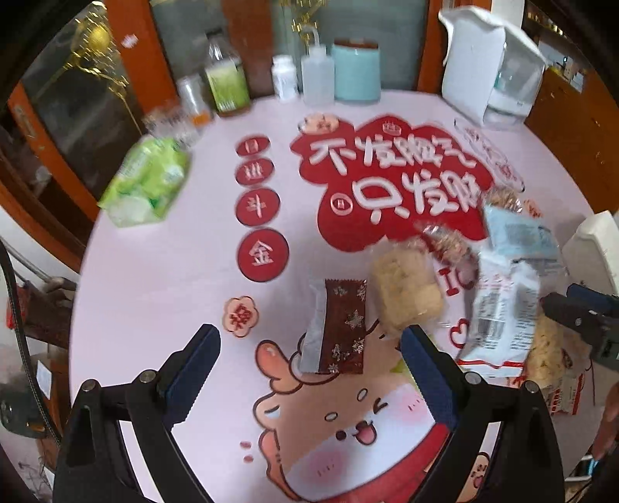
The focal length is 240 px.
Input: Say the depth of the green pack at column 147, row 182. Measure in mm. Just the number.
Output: 264
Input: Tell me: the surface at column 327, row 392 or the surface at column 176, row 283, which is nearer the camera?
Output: surface at column 327, row 392
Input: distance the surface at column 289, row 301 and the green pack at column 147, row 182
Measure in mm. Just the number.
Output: 259
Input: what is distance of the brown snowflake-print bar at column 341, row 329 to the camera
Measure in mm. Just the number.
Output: 191
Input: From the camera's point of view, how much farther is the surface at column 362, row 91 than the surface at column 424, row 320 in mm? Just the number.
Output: 194
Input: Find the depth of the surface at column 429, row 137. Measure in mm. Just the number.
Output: 342
